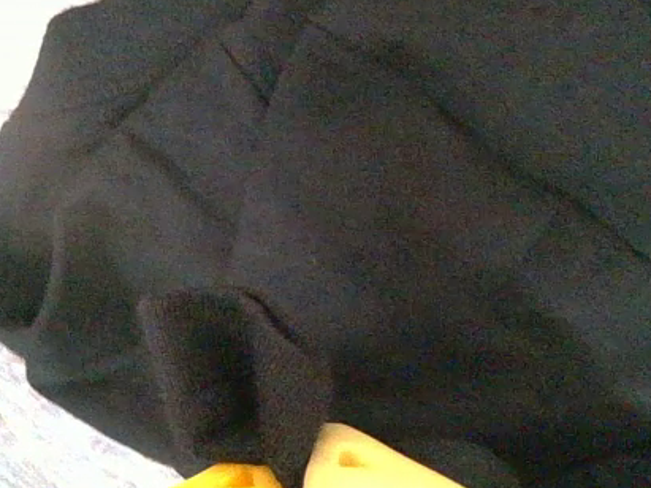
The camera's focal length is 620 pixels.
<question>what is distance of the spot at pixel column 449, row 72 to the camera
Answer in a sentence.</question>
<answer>Along the camera's viewing axis, the spot at pixel column 449, row 72 is 13.0 centimetres out.</answer>
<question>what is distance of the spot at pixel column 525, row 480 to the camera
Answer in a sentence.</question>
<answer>Along the camera's viewing axis, the spot at pixel column 525, row 480 is 15.1 centimetres out.</answer>
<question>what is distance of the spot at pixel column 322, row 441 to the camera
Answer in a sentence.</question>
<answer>Along the camera's viewing axis, the spot at pixel column 322, row 441 is 9.0 centimetres out.</answer>
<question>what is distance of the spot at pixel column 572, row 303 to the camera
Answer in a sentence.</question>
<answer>Along the camera's viewing axis, the spot at pixel column 572, row 303 is 13.5 centimetres out.</answer>
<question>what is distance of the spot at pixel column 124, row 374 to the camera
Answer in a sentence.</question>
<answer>Along the camera's viewing axis, the spot at pixel column 124, row 374 is 15.4 centimetres out.</answer>
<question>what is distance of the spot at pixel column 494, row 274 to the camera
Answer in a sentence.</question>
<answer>Along the camera's viewing axis, the spot at pixel column 494, row 274 is 13.6 centimetres out.</answer>
